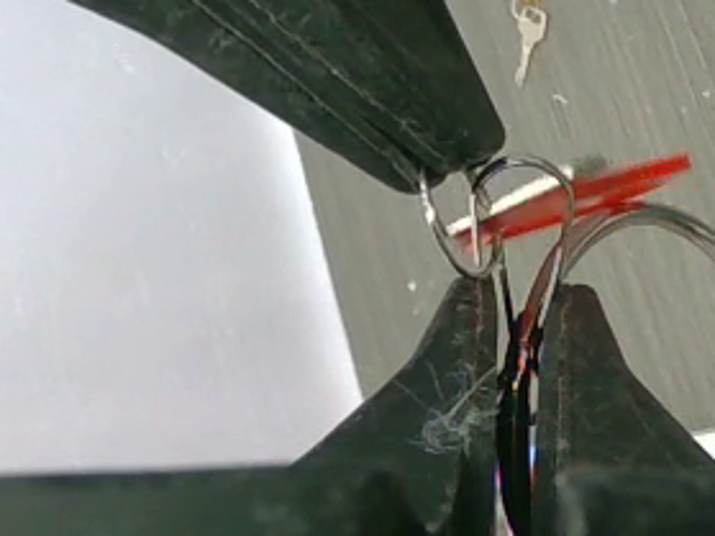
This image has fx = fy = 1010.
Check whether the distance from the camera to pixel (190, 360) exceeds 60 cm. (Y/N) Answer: Y
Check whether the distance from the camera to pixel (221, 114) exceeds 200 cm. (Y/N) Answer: N
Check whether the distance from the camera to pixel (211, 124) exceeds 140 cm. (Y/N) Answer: N
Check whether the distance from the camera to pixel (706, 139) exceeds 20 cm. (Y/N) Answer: Y
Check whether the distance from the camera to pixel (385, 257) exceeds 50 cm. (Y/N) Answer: Y
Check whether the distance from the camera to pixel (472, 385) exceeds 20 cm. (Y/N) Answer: N
